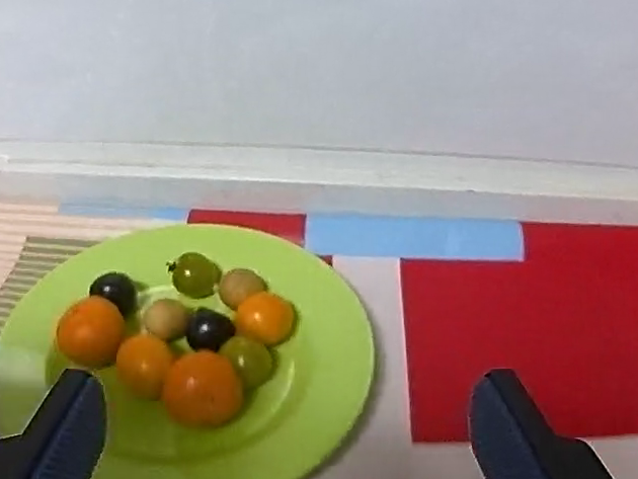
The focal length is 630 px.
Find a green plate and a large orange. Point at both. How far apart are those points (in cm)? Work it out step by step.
Green plate: at (157, 467), depth ~ 28.3 cm
Large orange: at (203, 394), depth ~ 29.6 cm
Difference in the image plane ~ 4.2 cm
Depth difference = 29.6 - 28.3 = 1.3 cm
Distance = sqrt(difference in the image plane**2 + depth difference**2) = sqrt(4.2**2 + 1.3**2) = 4.4 cm
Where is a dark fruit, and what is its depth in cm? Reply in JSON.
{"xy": [208, 325], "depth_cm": 34.5}
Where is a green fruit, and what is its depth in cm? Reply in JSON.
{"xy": [253, 362], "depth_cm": 33.1}
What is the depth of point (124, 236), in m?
0.421
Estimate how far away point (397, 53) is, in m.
0.395
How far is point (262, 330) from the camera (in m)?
0.347
